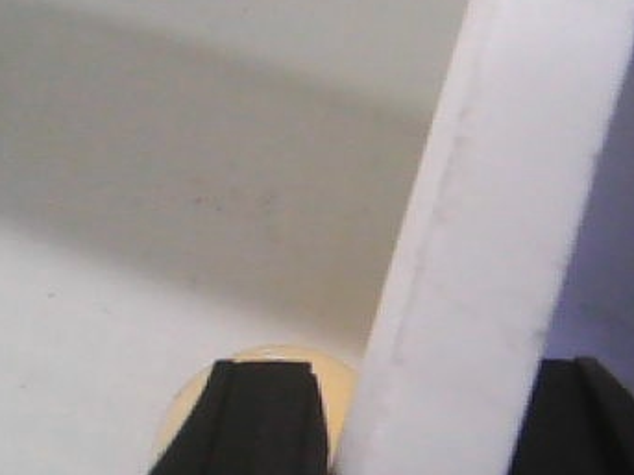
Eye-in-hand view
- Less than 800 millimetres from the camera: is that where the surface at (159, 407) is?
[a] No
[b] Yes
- b
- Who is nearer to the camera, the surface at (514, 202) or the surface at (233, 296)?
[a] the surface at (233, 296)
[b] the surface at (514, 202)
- b
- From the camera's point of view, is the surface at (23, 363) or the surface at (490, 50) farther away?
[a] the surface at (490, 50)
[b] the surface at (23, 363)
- b
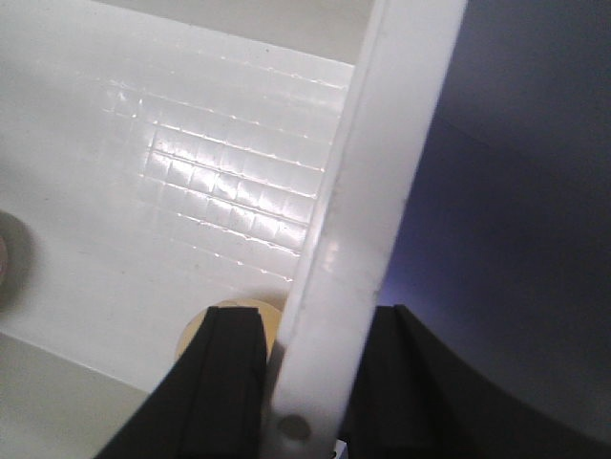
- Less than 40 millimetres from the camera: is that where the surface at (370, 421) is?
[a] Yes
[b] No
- b
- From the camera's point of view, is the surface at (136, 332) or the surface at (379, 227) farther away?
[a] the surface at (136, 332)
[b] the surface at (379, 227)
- a
